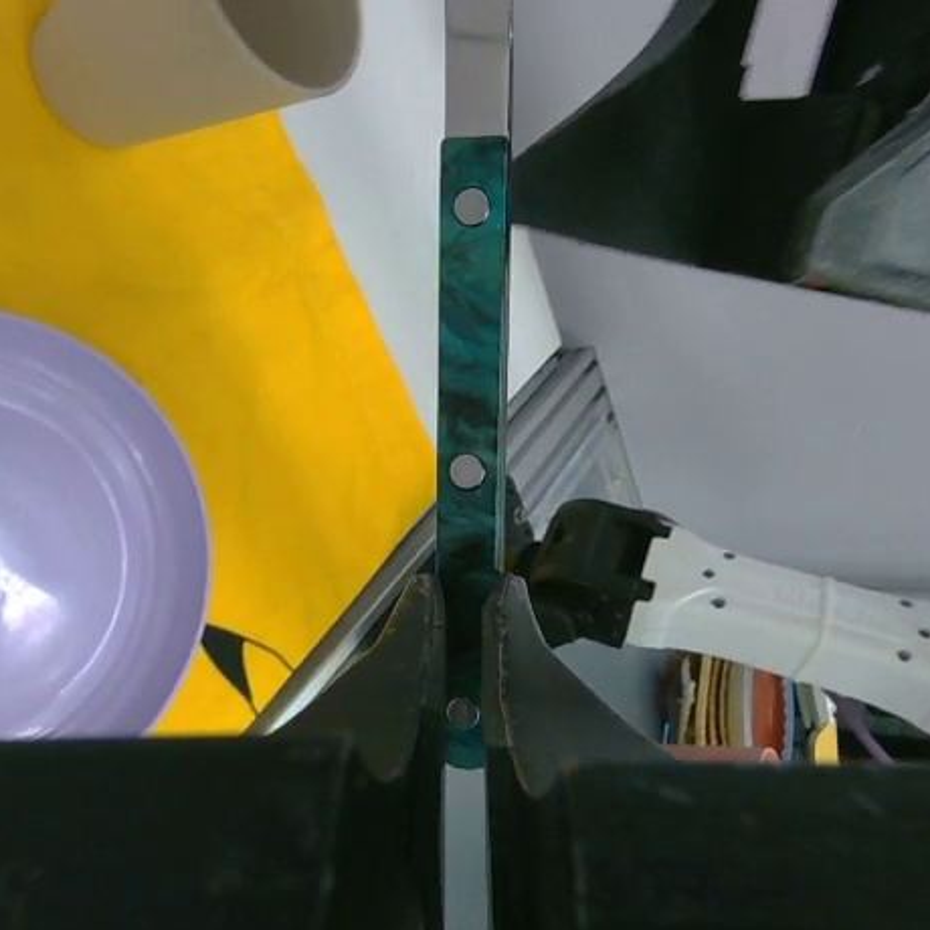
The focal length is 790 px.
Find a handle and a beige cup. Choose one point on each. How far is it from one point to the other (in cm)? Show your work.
Handle: at (472, 364), depth ≈ 12.6 cm
Beige cup: at (197, 61), depth ≈ 28.8 cm
Gap in the image plane ≈ 16.9 cm
Depth gap = 28.8 − 12.6 = 16.2 cm
Total distance = √(gap in the image plane² + depth gap²) = √(16.9² + 16.2²) = 23.4 cm
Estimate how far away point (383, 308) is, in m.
0.53
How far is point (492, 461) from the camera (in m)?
0.13
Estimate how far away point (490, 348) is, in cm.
12.5
